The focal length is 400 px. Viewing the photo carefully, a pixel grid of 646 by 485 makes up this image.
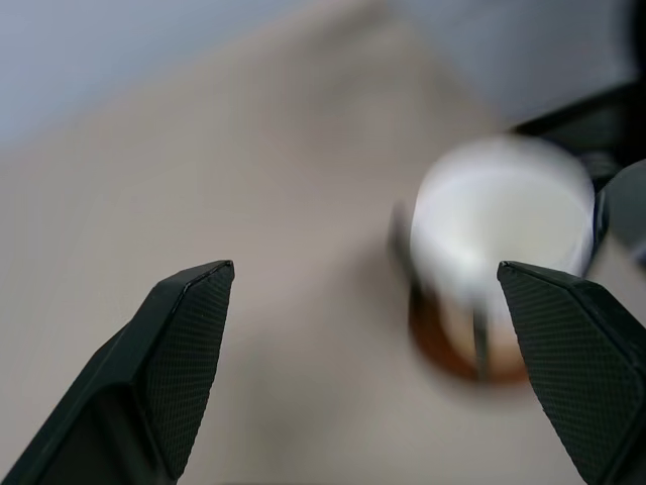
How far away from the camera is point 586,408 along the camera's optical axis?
0.225ft

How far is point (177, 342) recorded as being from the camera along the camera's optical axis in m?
0.068

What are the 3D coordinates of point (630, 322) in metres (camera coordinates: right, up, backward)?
(0.051, -0.013, -0.065)

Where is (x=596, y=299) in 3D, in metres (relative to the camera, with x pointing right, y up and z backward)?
(0.049, -0.010, -0.071)

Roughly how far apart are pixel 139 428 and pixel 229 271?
46mm

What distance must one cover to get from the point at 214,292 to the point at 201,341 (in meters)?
0.012

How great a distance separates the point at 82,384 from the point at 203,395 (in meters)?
0.027

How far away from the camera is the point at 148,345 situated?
0.062 meters

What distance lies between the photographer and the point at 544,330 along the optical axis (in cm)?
8.4

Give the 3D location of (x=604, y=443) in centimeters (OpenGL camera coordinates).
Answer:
(4.6, -3.3, -6.4)

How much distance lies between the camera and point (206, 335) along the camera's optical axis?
0.272 ft

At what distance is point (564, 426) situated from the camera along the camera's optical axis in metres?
0.076

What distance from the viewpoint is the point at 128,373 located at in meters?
0.058

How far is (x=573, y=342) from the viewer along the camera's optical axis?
7.3cm

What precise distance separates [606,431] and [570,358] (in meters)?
0.013

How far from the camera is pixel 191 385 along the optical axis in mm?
74
